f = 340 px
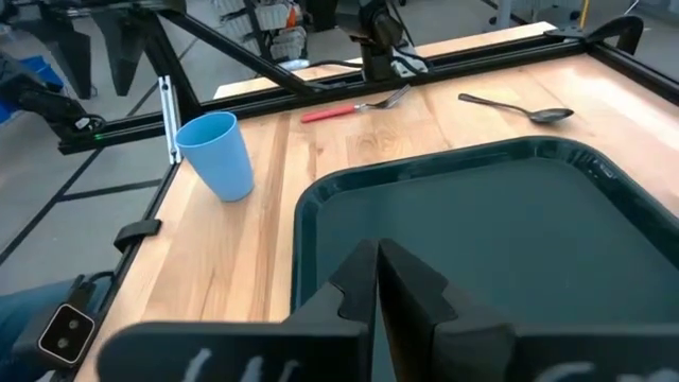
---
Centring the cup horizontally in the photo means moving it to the right.
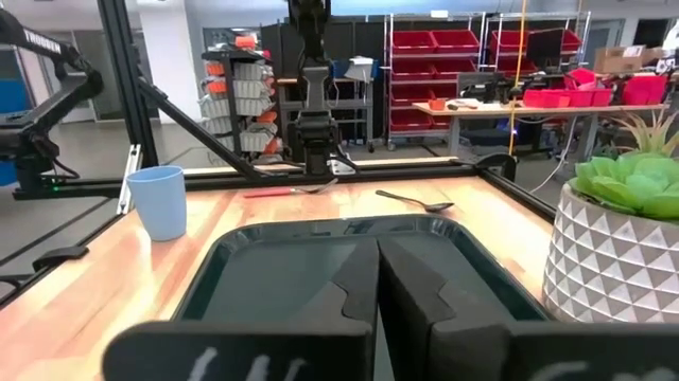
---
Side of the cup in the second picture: left.
